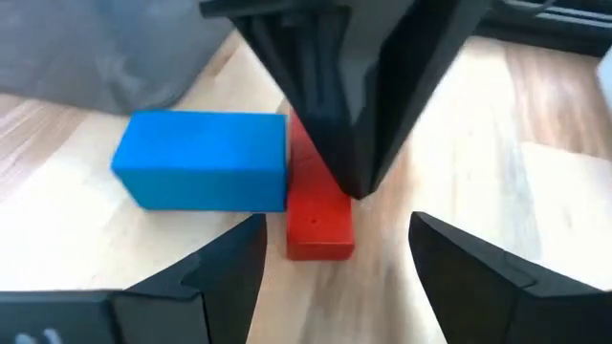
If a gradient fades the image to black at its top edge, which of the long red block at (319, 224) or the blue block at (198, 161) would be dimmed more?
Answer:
the blue block
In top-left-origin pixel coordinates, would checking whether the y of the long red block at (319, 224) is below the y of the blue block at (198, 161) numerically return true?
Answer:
no
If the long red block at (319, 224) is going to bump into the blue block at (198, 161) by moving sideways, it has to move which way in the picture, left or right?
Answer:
left
